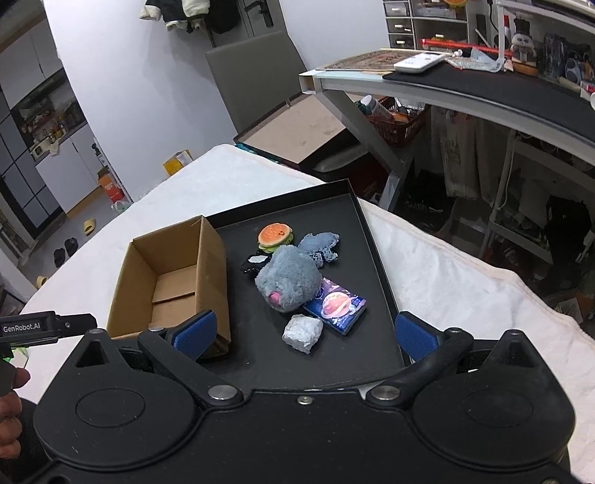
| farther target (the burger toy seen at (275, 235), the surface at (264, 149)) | The surface at (264, 149) |
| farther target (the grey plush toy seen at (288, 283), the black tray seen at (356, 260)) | The black tray |
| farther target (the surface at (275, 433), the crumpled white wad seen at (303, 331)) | The crumpled white wad seen at (303, 331) |
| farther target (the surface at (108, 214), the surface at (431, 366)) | The surface at (108, 214) |
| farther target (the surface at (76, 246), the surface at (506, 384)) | The surface at (76, 246) |
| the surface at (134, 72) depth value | 114.6 cm |
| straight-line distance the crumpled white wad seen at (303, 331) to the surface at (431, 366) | 26.6 cm |
